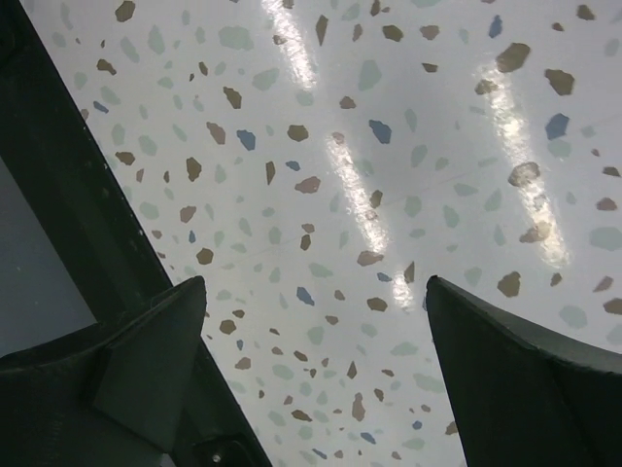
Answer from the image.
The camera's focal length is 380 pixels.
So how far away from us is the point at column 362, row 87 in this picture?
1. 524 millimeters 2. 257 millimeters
2.
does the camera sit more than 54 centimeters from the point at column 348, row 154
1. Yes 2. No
2.
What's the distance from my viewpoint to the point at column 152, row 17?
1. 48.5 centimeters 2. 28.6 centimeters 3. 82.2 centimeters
2.
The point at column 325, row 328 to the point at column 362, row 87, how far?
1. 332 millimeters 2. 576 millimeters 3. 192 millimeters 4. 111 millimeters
3.
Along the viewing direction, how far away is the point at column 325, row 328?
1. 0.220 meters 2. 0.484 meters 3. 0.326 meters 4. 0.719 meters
3.
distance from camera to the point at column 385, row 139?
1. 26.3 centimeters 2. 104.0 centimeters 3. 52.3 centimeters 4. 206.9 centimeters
1.
